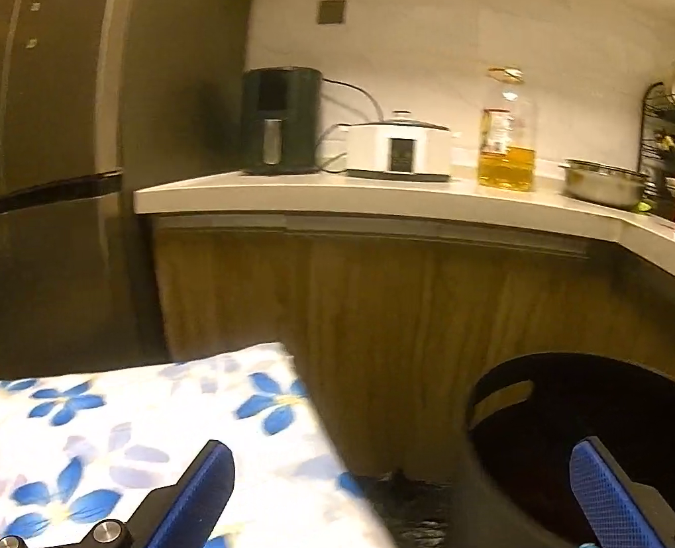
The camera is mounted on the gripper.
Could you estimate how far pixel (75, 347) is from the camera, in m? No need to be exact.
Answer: About 0.81m from the camera.
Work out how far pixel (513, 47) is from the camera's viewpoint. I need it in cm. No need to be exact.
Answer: It's roughly 106cm from the lens.
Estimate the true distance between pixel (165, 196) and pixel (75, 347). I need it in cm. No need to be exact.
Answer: About 41cm, straight-line.
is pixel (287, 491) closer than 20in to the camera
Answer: Yep
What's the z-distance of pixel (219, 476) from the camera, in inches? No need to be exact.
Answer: About 4in.
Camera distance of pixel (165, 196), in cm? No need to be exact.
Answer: Somewhere near 79cm.
